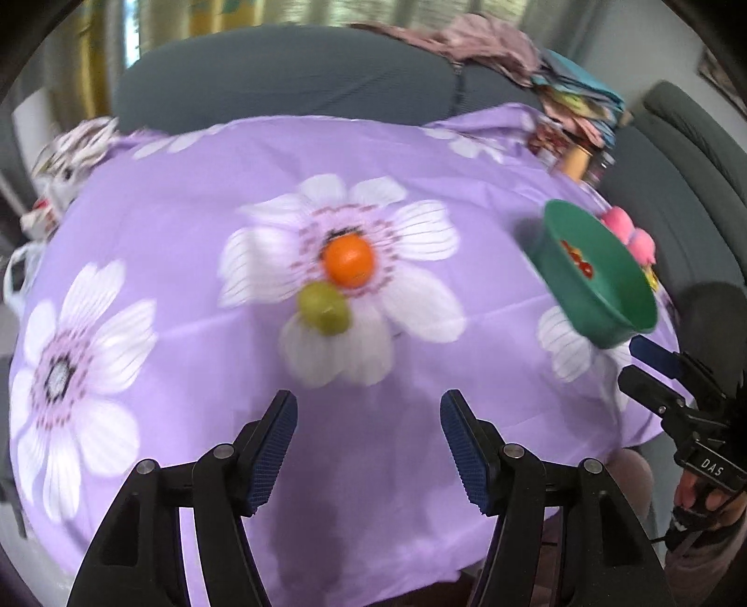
Query: Would you mind estimating how wide the green fruit is, in inches? Format: JSON
Result: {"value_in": 1.5}
Query: Please estimate how far the tabletop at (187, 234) lies from the orange at (349, 259). I need it in inches. Format: JSON
Result: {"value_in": 6.8}
Query: What's the grasp width for the orange, in inches? Format: JSON
Result: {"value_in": 1.8}
Query: Estimate the distance from the camera to the tabletop. I need it in inches. Format: JSON
Result: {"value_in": 9.3}
